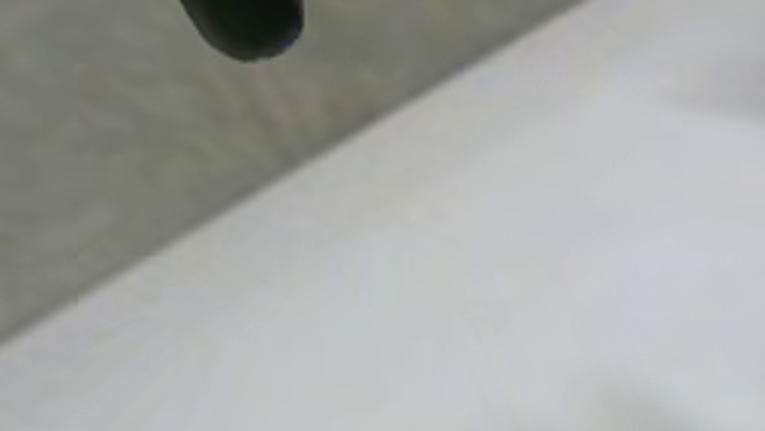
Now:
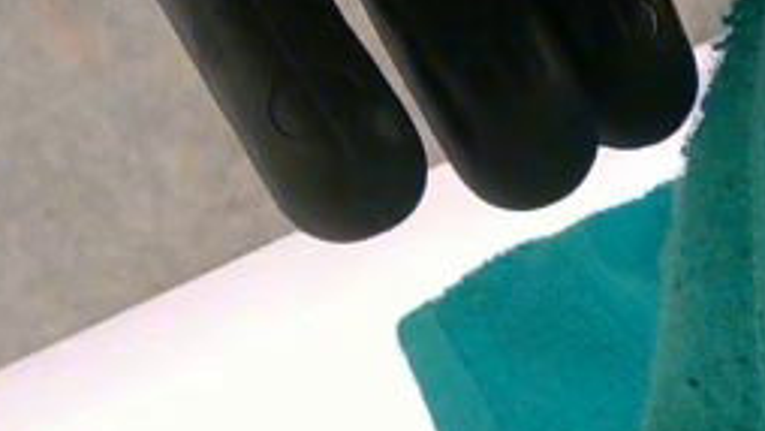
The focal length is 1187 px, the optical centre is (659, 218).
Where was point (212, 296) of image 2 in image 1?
out of view
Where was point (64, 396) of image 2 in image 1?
out of view
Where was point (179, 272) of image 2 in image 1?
out of view
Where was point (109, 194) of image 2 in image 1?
out of view
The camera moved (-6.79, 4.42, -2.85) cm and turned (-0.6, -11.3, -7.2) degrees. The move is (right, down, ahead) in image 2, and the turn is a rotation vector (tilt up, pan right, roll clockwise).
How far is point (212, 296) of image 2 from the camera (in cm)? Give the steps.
Match in image 1: out of view, so can't triangulate
Estimated depth ≈ 63.3 cm
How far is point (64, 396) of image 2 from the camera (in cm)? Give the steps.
Match in image 1: out of view, so can't triangulate
Estimated depth ≈ 57.1 cm
